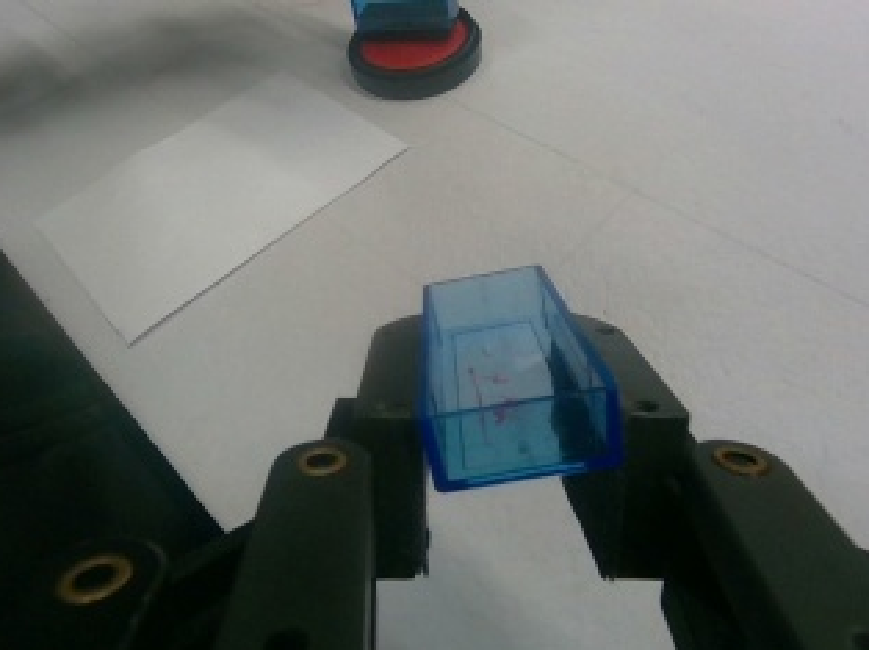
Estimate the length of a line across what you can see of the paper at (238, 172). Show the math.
True span ≈ 14.4 cm
Edges: (84, 281), (335, 105)
Apparent span = √((335 - 84)² + (281 - 105)²) = 307 px
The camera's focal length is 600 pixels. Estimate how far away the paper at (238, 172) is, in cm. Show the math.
Depth = focal length · true span / apparent span = 600 · 14.4 / 307 = 28.1 cm
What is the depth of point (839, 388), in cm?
19.0
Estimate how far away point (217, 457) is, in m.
0.202
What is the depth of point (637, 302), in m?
0.217
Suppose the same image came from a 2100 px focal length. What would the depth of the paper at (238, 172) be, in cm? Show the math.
Depth = focal length · true span / apparent span = 2100 · 14.4 / 307 = 98.5 cm
